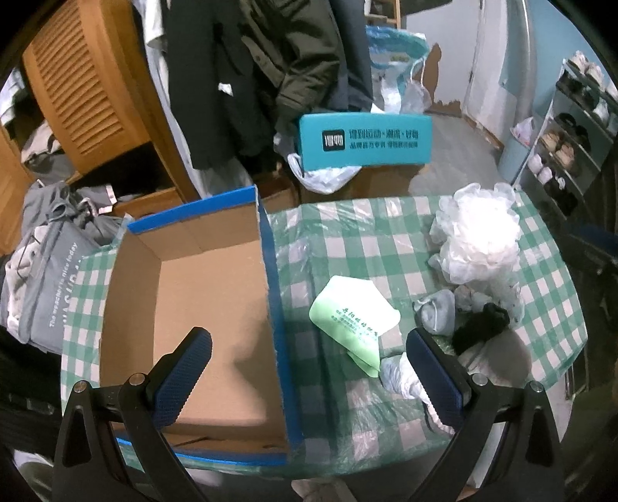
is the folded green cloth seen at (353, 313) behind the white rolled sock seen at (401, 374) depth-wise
Yes

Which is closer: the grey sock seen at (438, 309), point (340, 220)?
The grey sock seen at (438, 309)

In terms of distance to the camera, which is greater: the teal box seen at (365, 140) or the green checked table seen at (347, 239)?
The teal box

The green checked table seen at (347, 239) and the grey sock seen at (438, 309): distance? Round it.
17 cm

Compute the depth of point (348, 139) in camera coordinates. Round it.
49 cm

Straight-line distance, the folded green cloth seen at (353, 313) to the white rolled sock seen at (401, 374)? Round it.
10 cm

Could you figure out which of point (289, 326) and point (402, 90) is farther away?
Point (402, 90)

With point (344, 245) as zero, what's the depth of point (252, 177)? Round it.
49 cm

